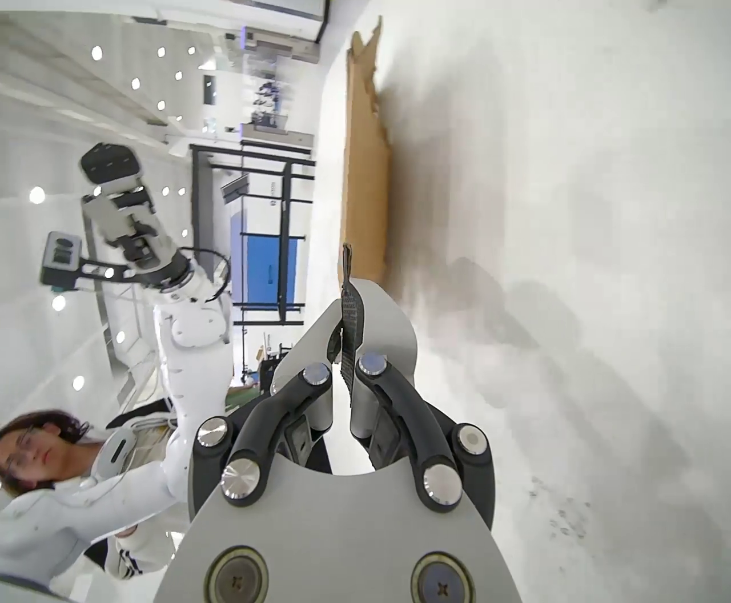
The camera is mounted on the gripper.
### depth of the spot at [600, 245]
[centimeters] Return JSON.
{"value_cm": 7.7}

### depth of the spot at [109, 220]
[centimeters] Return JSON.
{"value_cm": 25.0}

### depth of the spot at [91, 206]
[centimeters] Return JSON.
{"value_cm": 22.9}

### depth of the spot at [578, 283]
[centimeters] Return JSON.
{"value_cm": 8.4}

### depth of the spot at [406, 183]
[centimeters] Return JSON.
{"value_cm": 20.4}

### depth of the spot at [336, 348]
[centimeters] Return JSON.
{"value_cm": 11.0}

